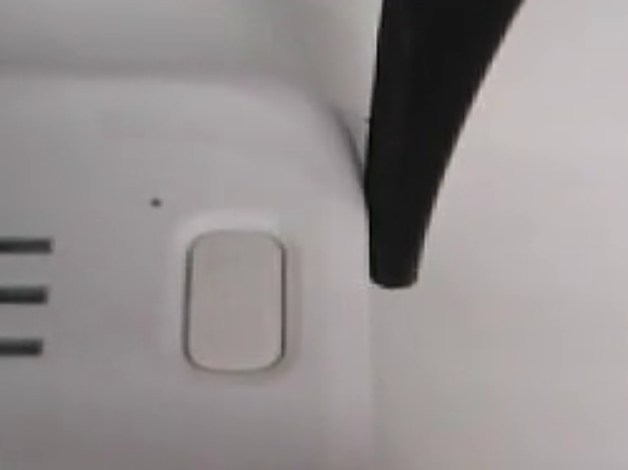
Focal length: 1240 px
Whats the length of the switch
1.8 cm.
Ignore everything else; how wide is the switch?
1.2 cm.
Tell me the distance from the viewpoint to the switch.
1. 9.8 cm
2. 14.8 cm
2. 14.8 cm
